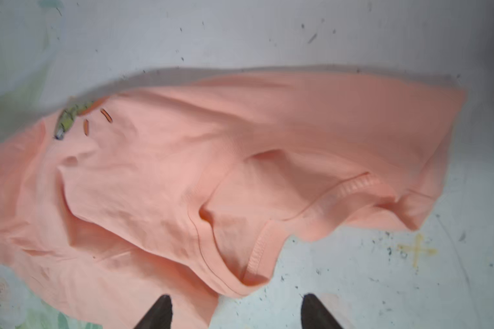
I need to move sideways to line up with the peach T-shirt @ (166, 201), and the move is 6.7 cm left.
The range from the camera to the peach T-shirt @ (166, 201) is 21.2 cm.
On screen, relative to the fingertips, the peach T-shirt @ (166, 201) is higher.
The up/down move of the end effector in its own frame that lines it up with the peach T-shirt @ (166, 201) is 2.4 cm down.
